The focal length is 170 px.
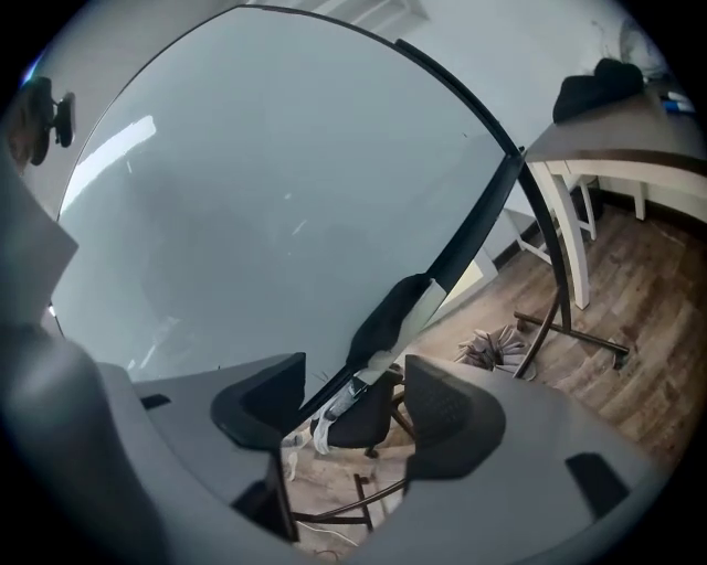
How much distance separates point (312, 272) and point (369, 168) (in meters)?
0.139

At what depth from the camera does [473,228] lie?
19.0 cm

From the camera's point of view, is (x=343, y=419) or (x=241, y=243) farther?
(x=343, y=419)

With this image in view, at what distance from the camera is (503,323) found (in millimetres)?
776

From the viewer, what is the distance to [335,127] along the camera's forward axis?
0.539 ft

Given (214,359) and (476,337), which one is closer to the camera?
(214,359)

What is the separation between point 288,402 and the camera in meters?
0.069

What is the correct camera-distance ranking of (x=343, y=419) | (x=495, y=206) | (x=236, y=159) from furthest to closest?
(x=343, y=419)
(x=495, y=206)
(x=236, y=159)

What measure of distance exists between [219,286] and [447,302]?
1.405m

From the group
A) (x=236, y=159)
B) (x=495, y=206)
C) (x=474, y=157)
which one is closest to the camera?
(x=236, y=159)

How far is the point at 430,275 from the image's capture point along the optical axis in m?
0.196

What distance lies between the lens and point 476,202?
204 millimetres

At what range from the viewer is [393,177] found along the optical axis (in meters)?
0.183

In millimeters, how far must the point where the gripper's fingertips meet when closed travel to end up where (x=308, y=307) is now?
87

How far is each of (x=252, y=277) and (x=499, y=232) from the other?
1434 mm

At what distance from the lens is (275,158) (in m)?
0.158

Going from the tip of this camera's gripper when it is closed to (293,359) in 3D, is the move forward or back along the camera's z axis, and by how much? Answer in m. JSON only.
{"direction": "back", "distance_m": 0.030}

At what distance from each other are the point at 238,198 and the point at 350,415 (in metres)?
0.835

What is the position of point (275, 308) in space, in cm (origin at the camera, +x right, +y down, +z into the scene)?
(-8.7, 3.4, 17.3)

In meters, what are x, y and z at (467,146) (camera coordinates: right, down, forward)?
(0.183, -0.213, 0.196)

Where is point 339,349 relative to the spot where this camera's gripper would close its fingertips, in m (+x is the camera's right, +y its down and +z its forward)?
(-0.010, 0.032, 0.081)

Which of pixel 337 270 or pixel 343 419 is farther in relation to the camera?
pixel 343 419

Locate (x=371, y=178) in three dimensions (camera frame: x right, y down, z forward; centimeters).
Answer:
(2.1, -11.7, 17.9)

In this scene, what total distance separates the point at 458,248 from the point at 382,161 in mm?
145

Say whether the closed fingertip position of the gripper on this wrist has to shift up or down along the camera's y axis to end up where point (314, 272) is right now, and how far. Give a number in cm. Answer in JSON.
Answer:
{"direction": "up", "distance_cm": 5.9}

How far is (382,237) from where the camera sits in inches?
7.35

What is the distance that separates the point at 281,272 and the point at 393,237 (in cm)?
13.2
